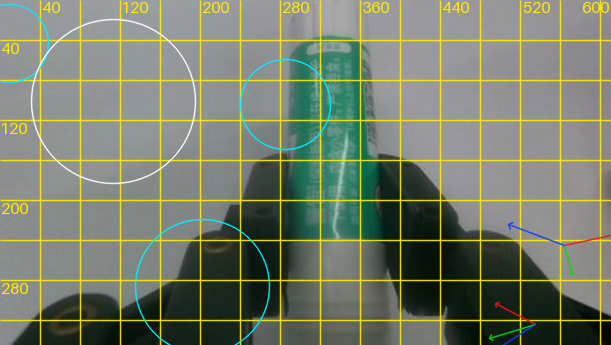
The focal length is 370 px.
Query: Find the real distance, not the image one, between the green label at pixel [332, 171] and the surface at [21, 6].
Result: About 16.5 cm
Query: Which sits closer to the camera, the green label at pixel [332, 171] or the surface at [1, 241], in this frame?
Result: The green label at pixel [332, 171]
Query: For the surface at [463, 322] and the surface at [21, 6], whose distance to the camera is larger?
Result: The surface at [21, 6]
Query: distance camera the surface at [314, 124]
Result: About 8.8 cm
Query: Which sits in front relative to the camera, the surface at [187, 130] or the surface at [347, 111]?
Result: The surface at [347, 111]
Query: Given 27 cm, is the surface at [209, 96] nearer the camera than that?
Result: Yes
